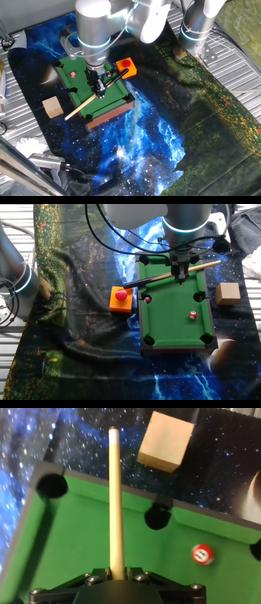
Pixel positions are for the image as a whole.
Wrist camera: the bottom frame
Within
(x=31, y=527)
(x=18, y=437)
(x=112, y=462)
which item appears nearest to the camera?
(x=112, y=462)

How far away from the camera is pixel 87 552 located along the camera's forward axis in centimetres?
32.2

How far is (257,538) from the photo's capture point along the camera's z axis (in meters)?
0.312

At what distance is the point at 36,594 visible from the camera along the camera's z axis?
0.383 feet

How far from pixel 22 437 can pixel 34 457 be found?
3.7cm

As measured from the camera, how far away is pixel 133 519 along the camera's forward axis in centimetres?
32.5

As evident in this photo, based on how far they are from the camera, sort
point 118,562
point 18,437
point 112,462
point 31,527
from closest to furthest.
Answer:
1. point 118,562
2. point 112,462
3. point 31,527
4. point 18,437

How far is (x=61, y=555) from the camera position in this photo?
1.053 feet

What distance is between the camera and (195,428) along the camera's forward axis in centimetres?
38.6

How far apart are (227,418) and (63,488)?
273 millimetres

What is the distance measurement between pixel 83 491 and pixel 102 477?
2.93 inches

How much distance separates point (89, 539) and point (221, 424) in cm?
26.6

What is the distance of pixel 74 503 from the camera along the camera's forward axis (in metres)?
0.324

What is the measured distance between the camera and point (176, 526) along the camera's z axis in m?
0.326

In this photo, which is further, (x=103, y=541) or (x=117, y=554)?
(x=103, y=541)

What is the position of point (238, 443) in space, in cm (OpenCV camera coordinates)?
(16.7, -9.7, 38.7)

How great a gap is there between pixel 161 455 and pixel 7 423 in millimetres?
247

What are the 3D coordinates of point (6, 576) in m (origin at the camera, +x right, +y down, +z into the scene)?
(-0.153, 0.086, 0.300)

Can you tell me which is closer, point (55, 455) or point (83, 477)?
point (83, 477)

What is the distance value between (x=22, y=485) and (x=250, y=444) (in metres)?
0.358

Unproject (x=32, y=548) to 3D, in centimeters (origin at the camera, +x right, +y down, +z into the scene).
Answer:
(-12.4, 5.4, 30.9)

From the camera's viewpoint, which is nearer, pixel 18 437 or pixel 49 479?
pixel 49 479

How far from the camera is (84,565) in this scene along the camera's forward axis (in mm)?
322
